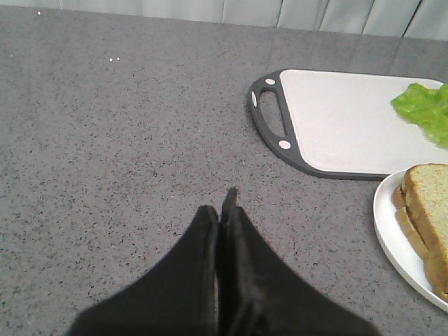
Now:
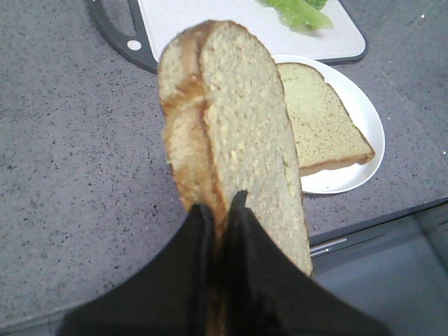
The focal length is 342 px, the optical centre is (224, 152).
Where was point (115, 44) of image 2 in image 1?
[269, 142]
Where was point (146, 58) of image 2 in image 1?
[295, 156]
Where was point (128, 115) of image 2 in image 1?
[276, 204]
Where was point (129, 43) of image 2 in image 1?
[280, 142]
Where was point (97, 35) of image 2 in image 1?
[253, 134]
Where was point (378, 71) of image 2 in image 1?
out of view
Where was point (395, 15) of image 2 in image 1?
out of view
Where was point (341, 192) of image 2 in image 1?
out of view
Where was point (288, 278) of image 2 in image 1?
on the gripper
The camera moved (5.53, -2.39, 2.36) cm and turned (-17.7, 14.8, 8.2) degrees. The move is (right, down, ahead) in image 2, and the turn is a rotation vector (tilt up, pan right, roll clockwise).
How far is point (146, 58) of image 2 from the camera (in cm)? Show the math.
Match in image 1: (295, 156)
Lens distortion: small
With the camera's turn undone = (295, 156) rotated by (17.7, -14.8, -8.2) degrees = (198, 44)
Disparity in x = 198 - 146 = 52 px
Pixels from centre = 198 - 224 = -26 px
Depth = (focal length * move right - pixels from centre * move ahead) / disparity = (342 * 5.53 - (-26) * 2.36) / 52 = (1891.26 - (-61.36)) / 52 = 1952.62 / 52 = 37.6 cm
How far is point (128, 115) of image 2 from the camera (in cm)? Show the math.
Match in image 1: (276, 204)
Lens distortion: small
With the camera's turn undone = (276, 204) rotated by (17.7, -14.8, -8.2) degrees = (186, 96)
Disparity in x = 186 - 128 = 58 px
Pixels from centre = 186 - 224 = -38 px
Depth = (focal length * move right - pixels from centre * move ahead) / disparity = (342 * 5.53 - (-38) * 2.36) / 58 = (1891.26 - (-89.68)) / 58 = 1980.94 / 58 = 34.2 cm
